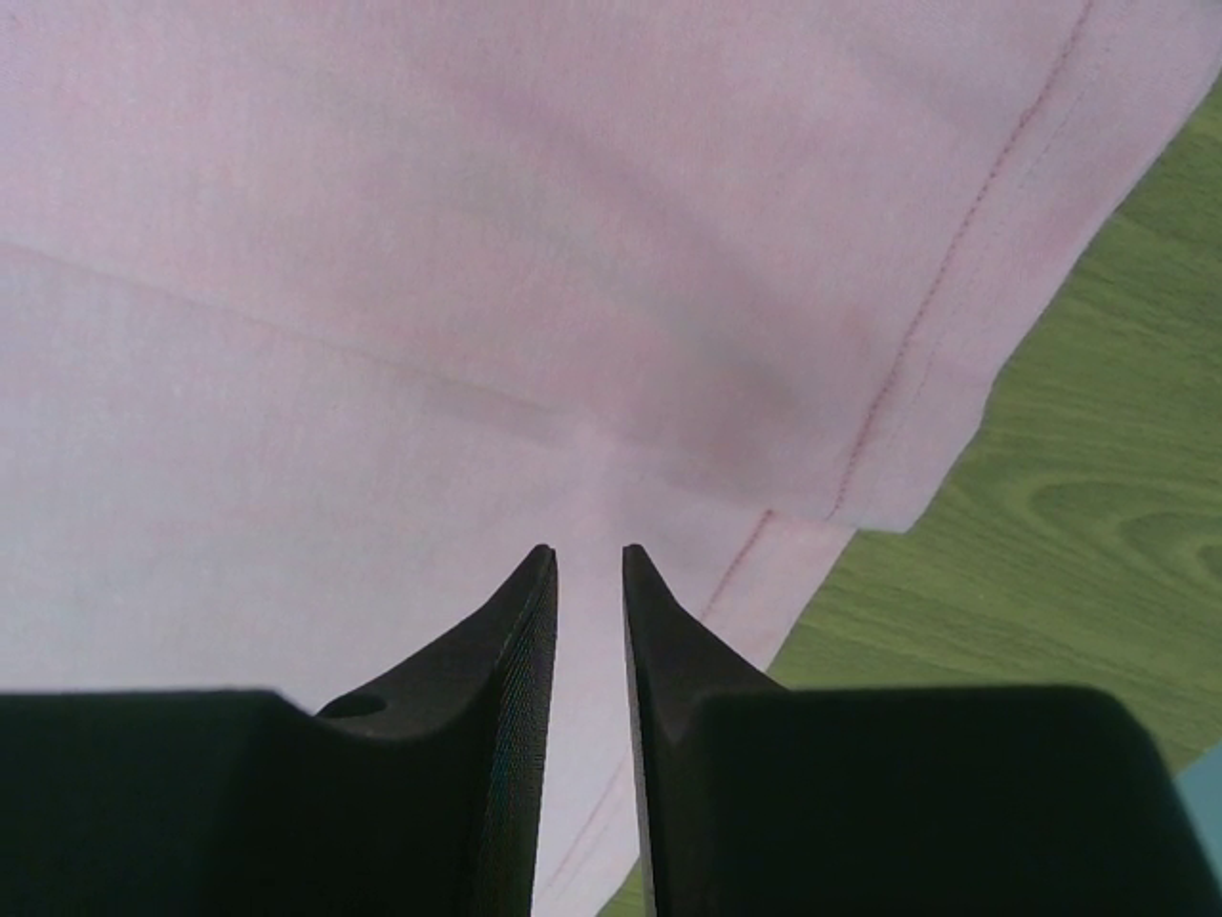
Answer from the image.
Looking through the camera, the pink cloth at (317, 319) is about 16.0 centimeters away.
